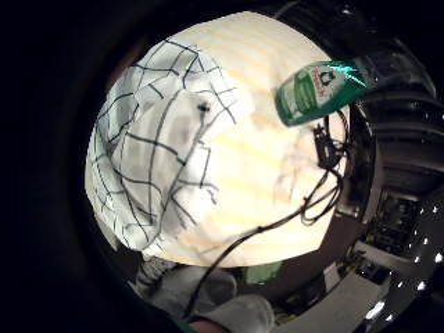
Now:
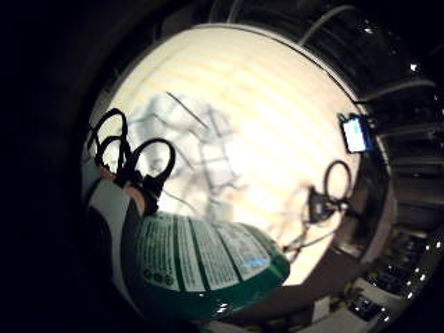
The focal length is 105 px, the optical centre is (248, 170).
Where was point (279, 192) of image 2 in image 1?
[284, 131]
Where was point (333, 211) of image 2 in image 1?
[340, 157]
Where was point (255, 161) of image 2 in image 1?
[250, 96]
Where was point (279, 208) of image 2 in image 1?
[289, 150]
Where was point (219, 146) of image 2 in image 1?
[204, 82]
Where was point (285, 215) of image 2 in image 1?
[295, 160]
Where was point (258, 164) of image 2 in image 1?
[254, 99]
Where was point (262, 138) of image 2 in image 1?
[253, 74]
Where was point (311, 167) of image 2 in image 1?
hidden
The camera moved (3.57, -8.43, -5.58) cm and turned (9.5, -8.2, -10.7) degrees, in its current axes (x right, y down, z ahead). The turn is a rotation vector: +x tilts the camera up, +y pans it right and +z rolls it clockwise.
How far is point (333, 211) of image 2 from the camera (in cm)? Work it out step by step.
In image 1: (340, 157)
Lens distortion: too large to triangulate
Depth by eye ≈ 26.0 cm
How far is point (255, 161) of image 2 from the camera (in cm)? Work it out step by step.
In image 1: (250, 96)
Lens distortion: too large to triangulate
Depth by eye ≈ 24.3 cm
